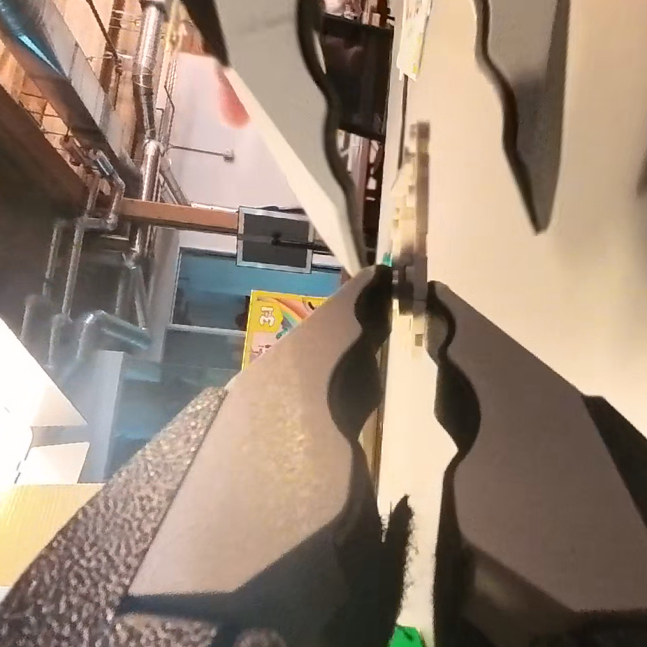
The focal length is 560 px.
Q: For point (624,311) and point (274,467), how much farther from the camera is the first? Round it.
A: 6 centimeters.
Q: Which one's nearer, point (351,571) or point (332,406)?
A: Point (351,571).
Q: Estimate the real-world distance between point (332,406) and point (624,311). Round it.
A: 9 centimeters.
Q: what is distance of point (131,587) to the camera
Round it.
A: 7 centimeters.
